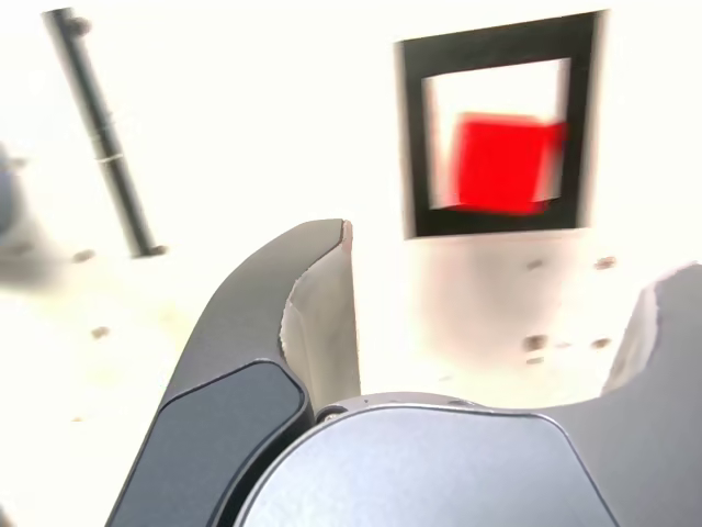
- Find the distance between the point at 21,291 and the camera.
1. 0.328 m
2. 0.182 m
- 1
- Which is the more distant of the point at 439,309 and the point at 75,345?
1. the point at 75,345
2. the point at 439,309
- 1
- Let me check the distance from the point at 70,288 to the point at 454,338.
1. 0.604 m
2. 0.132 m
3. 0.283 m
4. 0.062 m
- 3
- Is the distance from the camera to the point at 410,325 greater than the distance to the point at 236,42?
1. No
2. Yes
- 2
